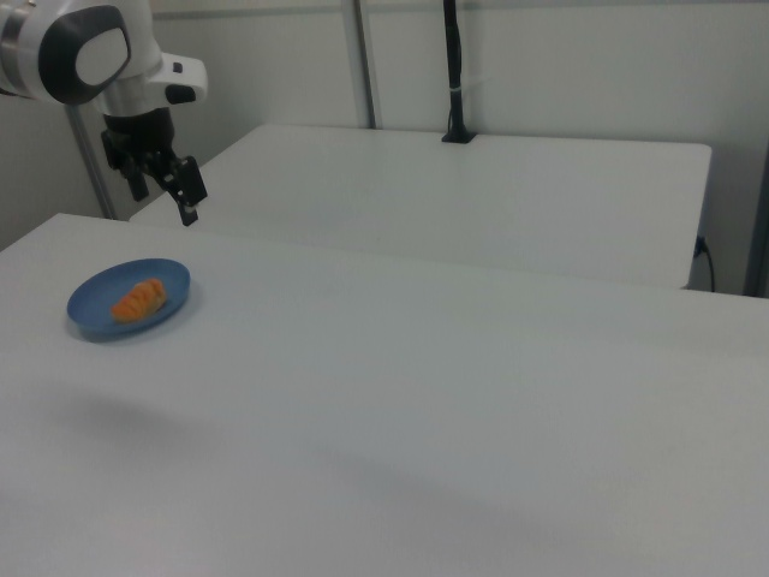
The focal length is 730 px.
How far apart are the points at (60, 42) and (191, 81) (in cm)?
17.0
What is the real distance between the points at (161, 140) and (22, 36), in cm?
21.2
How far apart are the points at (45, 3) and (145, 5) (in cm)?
11.4
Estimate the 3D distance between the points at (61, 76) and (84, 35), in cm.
4.5
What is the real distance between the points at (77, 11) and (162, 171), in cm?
23.6
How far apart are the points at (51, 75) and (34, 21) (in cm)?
5.1
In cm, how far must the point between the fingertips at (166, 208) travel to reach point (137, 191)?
4.6
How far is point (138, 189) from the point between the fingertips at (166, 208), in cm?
4.7
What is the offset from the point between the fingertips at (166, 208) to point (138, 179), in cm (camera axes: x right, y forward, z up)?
-3.6, -0.3, 3.8
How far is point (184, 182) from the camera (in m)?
0.886
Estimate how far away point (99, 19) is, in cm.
71.3
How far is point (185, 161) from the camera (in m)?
0.882
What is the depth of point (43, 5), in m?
0.694
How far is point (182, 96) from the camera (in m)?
0.834
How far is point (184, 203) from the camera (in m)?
0.924
